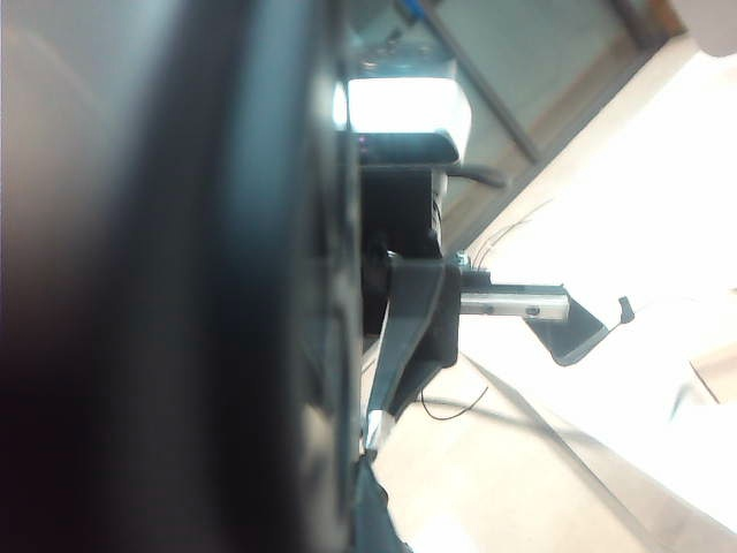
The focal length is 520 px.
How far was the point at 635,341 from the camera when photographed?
1.948 feet

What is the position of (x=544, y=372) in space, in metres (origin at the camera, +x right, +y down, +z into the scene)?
(0.213, 0.123, 0.661)

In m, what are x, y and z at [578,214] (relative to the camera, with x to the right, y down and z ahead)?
(0.345, -0.102, 0.891)

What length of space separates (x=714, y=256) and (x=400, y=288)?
0.546 meters

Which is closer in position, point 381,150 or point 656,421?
point 381,150

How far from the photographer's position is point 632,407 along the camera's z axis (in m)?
0.530

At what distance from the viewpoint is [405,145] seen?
0.655ft

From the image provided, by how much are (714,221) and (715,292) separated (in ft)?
0.686

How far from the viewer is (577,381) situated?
0.609 meters

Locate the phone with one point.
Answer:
[230,288]

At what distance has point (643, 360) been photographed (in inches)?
22.27

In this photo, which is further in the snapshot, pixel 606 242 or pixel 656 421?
pixel 606 242

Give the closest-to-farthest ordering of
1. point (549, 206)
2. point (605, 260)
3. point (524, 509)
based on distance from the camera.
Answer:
point (524, 509)
point (605, 260)
point (549, 206)

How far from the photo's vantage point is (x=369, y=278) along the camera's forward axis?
230 mm

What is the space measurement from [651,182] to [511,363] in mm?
364

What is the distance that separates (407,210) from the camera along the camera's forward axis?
0.761 ft

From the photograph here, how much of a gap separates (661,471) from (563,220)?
53.2 cm

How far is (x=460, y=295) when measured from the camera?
0.226 m
